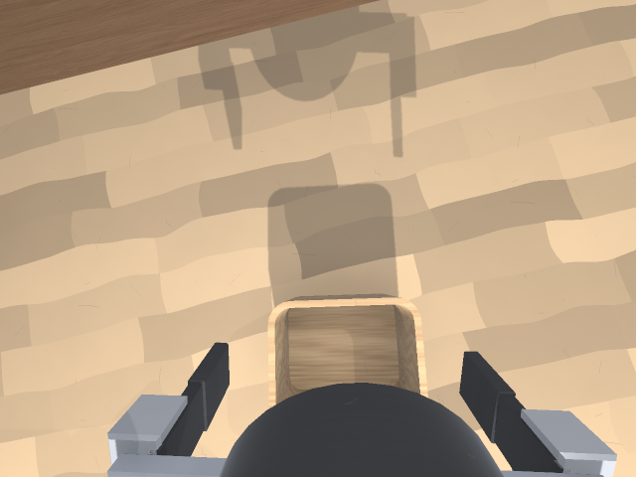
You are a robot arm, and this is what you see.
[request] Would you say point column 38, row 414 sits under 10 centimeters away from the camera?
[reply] No
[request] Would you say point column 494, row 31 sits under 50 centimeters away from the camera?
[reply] Yes
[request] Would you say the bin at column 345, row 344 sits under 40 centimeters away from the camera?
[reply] Yes
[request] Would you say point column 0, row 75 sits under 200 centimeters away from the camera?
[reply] Yes
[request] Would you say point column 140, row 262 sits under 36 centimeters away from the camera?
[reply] Yes
